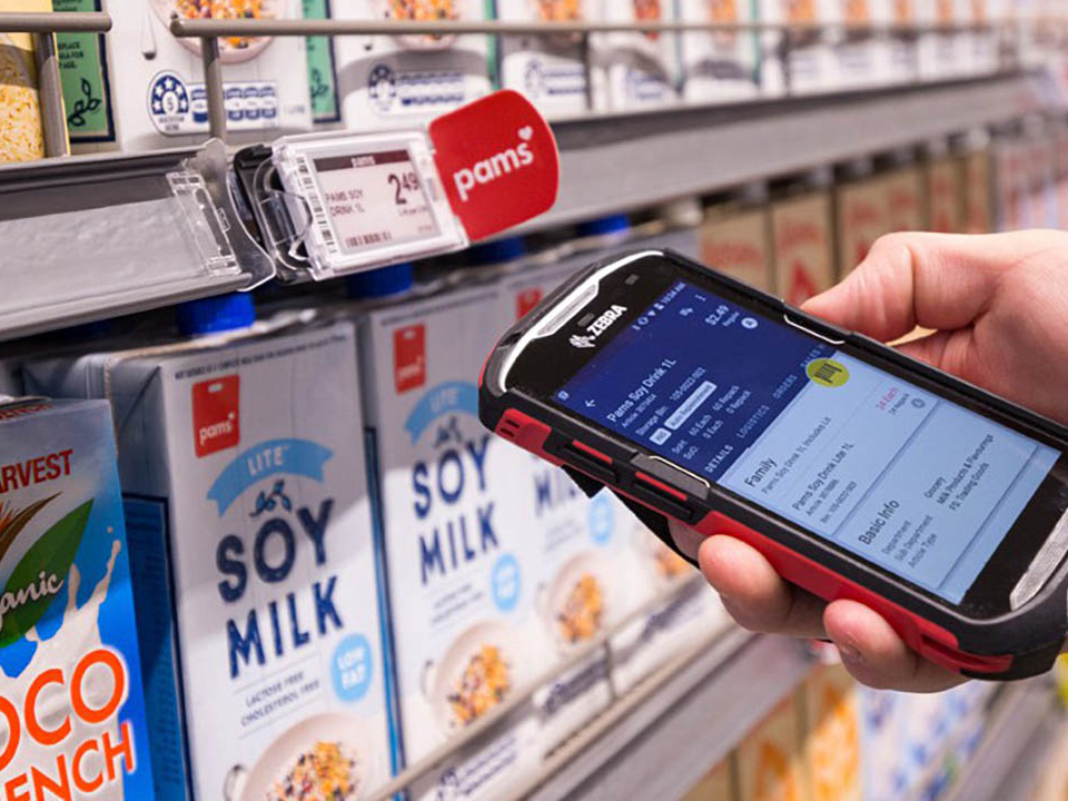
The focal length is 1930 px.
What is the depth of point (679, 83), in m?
0.84
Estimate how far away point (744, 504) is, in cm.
64.2
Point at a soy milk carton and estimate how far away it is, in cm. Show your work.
Pixel: (452, 536)
Edge pixels: (431, 297), (482, 792)
Apparent span = sqrt((482 - 431)**2 + (792 - 297)**2) = 498 px
Actual span ~ 18.7 cm
Distance from the camera = focal length * actual span / apparent span = 1930 * 18.7 / 498 = 72.5 cm
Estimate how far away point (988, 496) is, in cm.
66.6
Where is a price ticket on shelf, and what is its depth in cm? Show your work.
Pixel: (417, 186)
Edge pixels: (289, 214), (556, 155)
Apparent span = sqrt((556 - 289)**2 + (214 - 155)**2) = 273 px
Actual span ~ 8.8 cm
Distance from the camera = focal length * actual span / apparent span = 1930 * 8.8 / 273 = 62.2 cm
